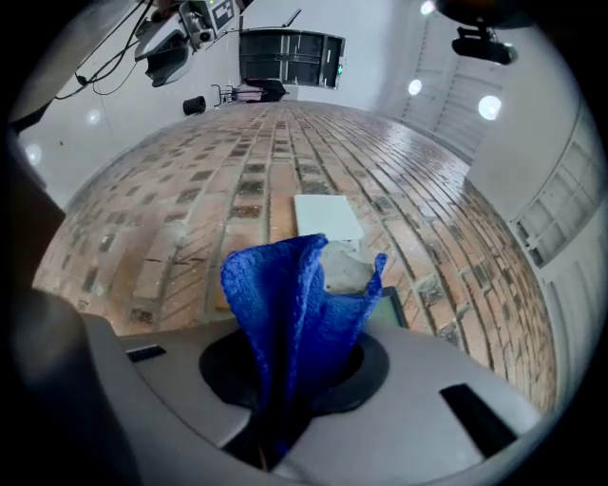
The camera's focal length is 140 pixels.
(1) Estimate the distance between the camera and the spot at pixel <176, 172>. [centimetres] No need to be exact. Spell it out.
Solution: twenty-eight centimetres
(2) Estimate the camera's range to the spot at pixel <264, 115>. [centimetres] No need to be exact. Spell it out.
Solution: eighty centimetres
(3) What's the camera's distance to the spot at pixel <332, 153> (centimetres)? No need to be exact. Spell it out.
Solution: thirty-nine centimetres
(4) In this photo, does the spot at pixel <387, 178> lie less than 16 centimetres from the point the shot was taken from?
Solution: no
